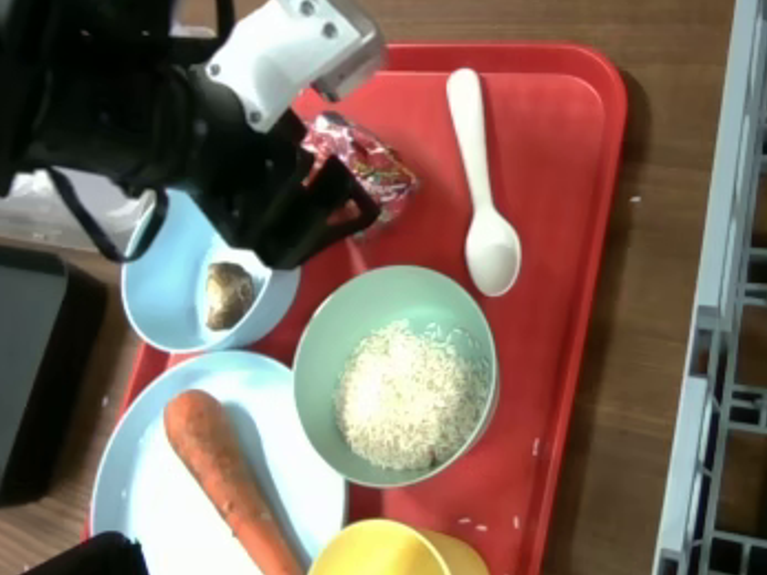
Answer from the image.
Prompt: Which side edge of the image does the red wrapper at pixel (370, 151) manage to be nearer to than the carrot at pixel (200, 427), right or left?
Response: Right.

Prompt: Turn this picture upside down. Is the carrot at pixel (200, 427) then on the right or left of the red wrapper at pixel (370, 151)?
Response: Right.

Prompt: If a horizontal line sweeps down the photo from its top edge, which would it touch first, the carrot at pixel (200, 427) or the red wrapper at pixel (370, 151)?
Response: The red wrapper.

